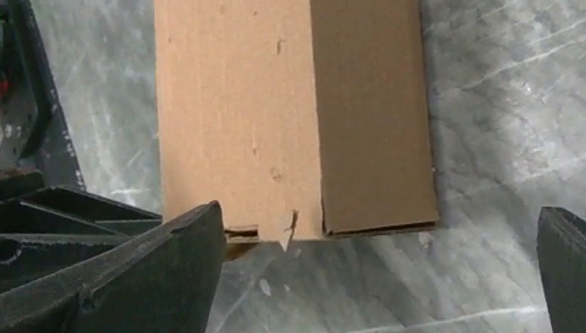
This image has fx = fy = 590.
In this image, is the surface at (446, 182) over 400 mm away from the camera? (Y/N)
N
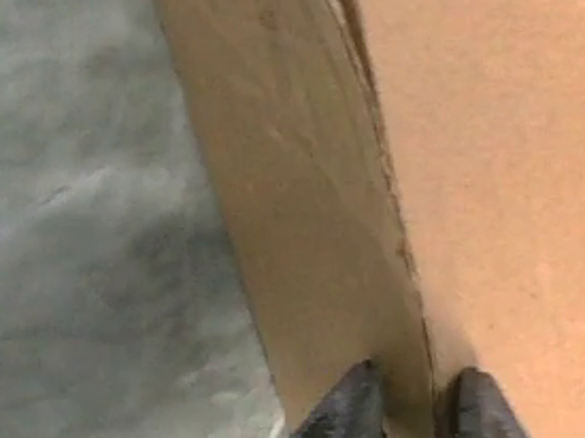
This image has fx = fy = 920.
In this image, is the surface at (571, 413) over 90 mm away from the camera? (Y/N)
Y
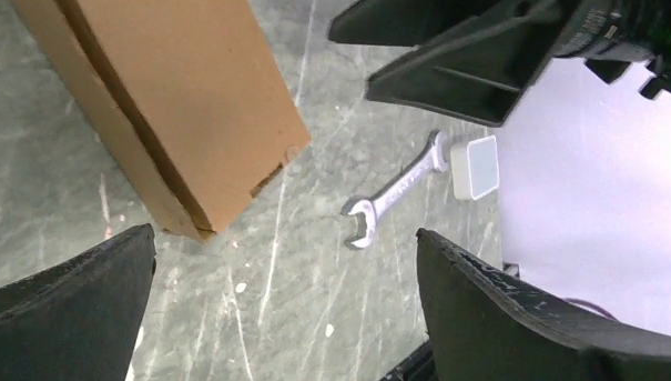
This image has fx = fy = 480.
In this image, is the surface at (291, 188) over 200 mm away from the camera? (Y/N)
Y
